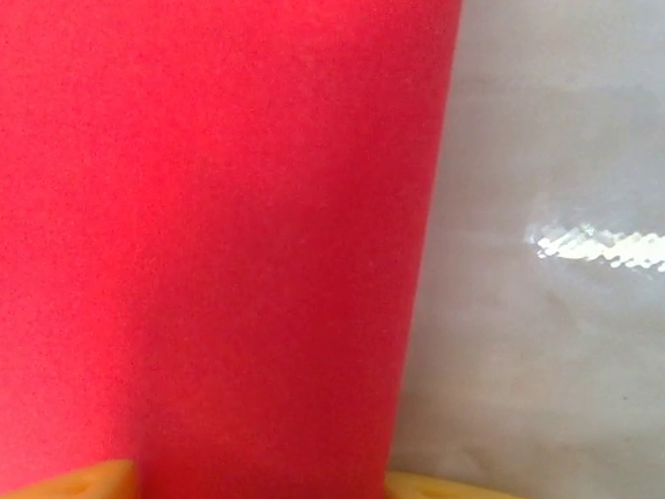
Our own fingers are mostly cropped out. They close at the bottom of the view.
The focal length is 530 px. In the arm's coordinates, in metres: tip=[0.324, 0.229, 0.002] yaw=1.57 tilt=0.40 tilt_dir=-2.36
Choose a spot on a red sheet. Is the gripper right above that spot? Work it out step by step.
Red sheet: at (198, 135)
Going straight down, the gripper lands at: (258, 485)
Gap right in the picture ~ -0.007 m
Gap up in the picture ~ 0.058 m
Picture right, in the arm's axes = (cos(yaw), sin(yaw)) = (cos(1.57), sin(1.57)) = (0.001, 1.000)
Picture up, in the arm's axes = (-sin(yaw), cos(yaw)) = (-1.000, 0.001)
Move = gap right * picture right + gap up * picture up = -0.007 * (0.001, 1.000) + 0.058 * (-1.000, 0.001) = (-0.058, -0.007) m
Target = tip + move = (0.324, 0.229) + (-0.058, -0.007) = (0.266, 0.222) m
Distance to move = sqrt((-0.058)**2 + (-0.007)**2) = 0.058 m
Lined up (within 0.02 m)? 0.058 >= 0.02, so no
